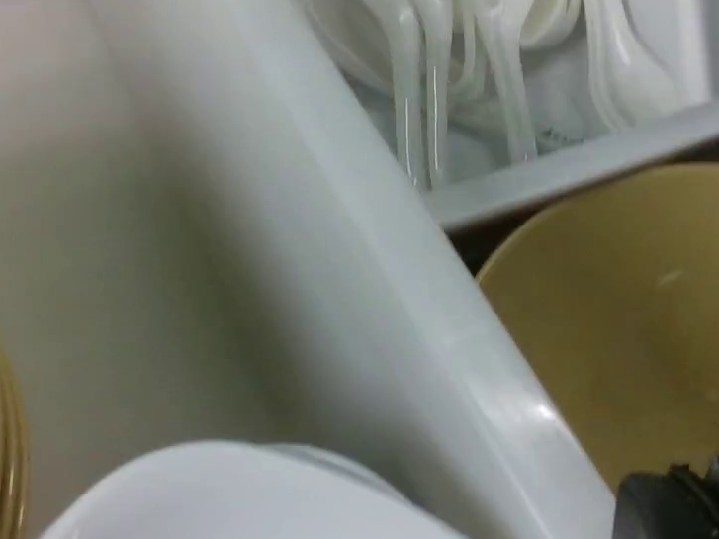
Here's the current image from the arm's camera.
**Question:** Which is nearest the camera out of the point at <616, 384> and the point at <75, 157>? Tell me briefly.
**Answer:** The point at <616, 384>, it seems.

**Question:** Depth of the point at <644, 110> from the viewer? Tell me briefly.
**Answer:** I'd say 42.6 centimetres.

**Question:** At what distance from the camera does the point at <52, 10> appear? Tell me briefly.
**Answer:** 45.5 centimetres.

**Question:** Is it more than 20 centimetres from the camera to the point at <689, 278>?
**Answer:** yes

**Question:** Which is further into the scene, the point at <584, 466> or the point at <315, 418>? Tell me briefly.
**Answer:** The farther one is the point at <315, 418>.

